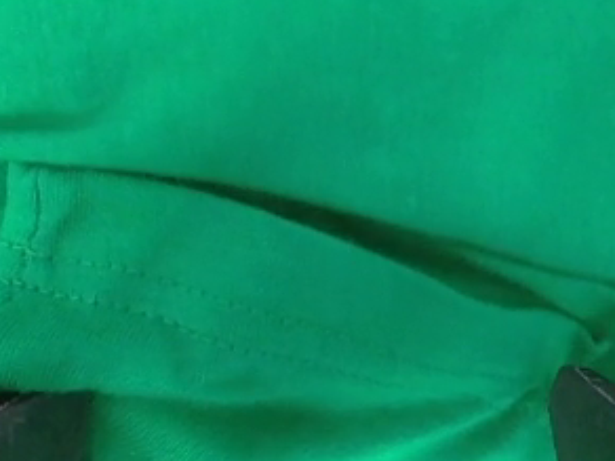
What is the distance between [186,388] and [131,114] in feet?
0.150

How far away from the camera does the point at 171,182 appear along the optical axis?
136 mm

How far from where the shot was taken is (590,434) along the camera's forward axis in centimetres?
12.6

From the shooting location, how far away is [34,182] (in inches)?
5.10

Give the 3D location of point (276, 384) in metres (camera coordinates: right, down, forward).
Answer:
(-0.005, 0.026, 0.141)

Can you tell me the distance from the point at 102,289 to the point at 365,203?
1.79 inches

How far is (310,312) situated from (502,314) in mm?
33

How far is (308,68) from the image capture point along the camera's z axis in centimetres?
13.3

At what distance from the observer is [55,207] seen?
0.131 m

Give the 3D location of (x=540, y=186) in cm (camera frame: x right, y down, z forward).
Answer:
(4.0, -0.7, 14.1)

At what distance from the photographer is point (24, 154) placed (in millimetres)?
130

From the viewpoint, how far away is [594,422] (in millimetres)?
124

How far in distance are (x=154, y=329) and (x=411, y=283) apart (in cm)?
4.4

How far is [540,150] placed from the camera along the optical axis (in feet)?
0.458

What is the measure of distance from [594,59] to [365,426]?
7.4cm

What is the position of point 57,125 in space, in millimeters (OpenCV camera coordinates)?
(-39, -16, 131)

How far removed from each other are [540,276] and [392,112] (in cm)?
3.9

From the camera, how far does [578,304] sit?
0.476ft
